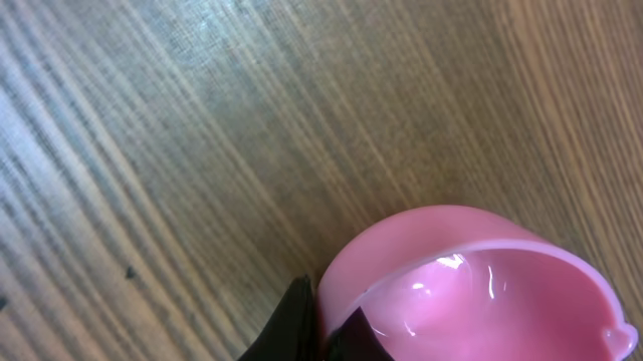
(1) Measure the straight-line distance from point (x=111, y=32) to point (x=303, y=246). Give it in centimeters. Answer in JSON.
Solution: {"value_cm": 8.2}
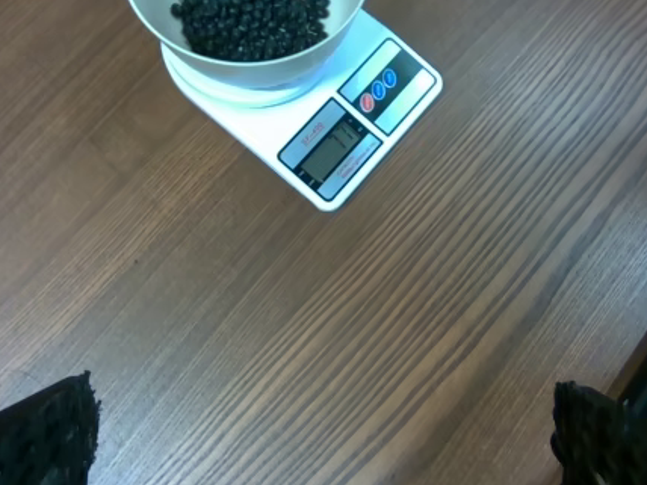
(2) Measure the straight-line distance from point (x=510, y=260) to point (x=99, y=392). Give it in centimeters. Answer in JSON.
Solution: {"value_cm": 32.8}
